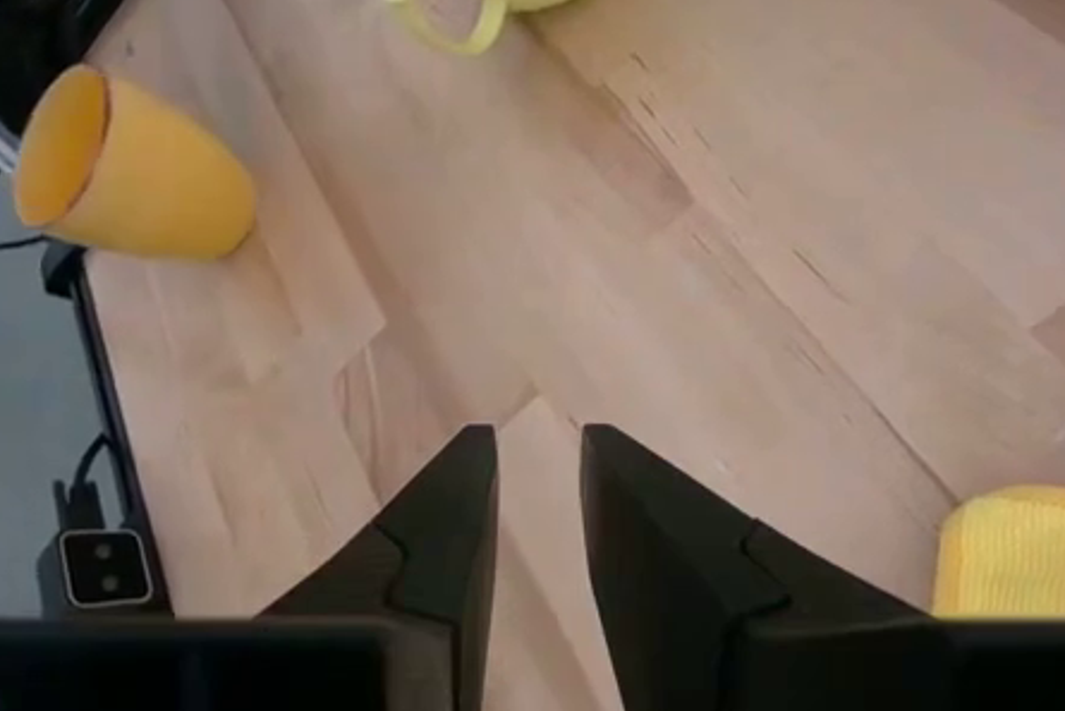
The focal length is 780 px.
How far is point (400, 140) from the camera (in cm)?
39.4
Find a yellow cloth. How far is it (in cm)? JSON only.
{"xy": [1051, 554], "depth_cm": 20.2}
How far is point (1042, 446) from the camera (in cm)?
21.8
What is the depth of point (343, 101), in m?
0.426
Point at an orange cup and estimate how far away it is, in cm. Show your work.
Location: (132, 185)
Endpoints: (24, 132), (253, 224)
Size in the image = sqrt((253 - 24)**2 + (224 - 132)**2) = 247 px
Real size ~ 12.7 cm
Distance = focal length * real size / size in the image = 780 * 12.7 / 247 = 40.1 cm
